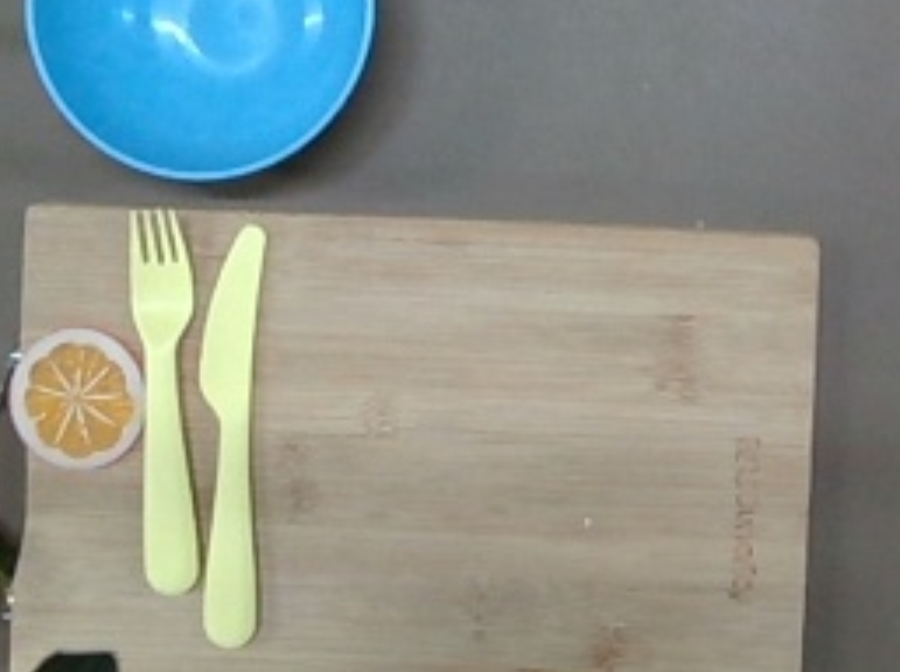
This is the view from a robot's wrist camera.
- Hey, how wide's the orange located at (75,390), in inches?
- 2.1 inches
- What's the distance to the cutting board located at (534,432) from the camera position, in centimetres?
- 56.2 centimetres
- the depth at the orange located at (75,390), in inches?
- 22.0 inches
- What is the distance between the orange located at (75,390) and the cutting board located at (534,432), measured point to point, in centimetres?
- 19.0 centimetres
